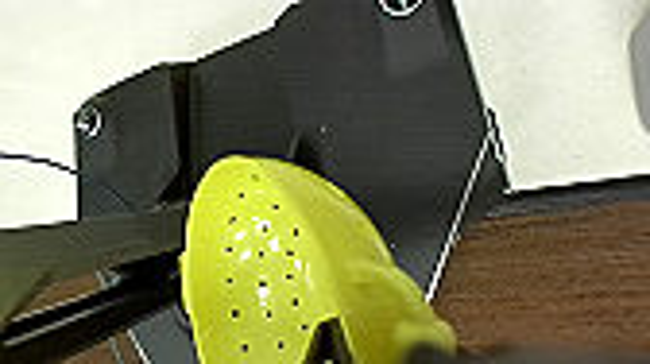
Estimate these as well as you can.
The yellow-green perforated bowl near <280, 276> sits 207mm from the camera.
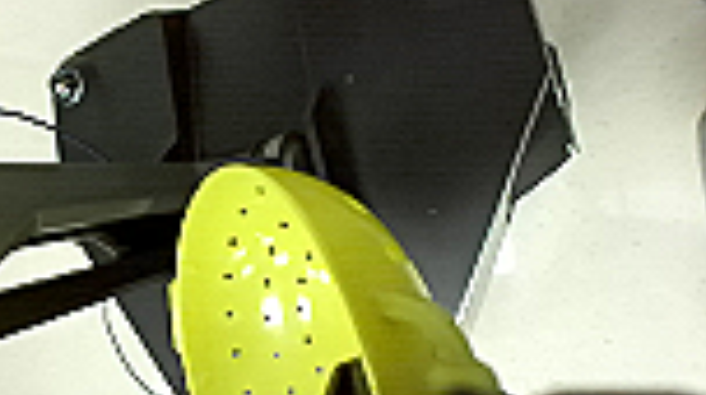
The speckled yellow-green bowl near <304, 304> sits 204mm from the camera.
